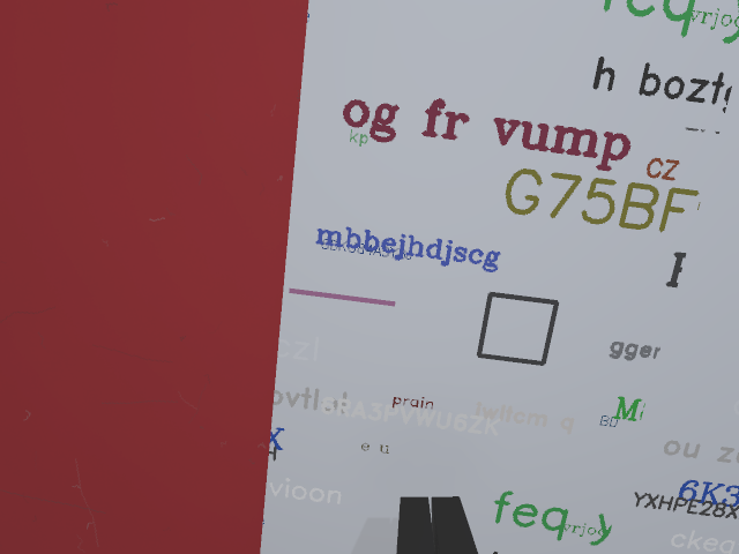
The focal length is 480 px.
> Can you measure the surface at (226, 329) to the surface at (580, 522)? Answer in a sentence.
The distance separating the surface at (226, 329) and the surface at (580, 522) is roughly 14.8 cm.
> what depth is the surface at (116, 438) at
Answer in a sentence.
The depth at the surface at (116, 438) is 17.8 cm.
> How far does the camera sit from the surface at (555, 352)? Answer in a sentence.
In this image, the depth of the surface at (555, 352) is roughly 16.6 cm.
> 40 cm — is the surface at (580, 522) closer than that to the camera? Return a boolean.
True
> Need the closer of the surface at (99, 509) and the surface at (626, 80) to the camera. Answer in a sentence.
The nearer to the camera, of the surface at (99, 509) and the surface at (626, 80), is the surface at (626, 80).
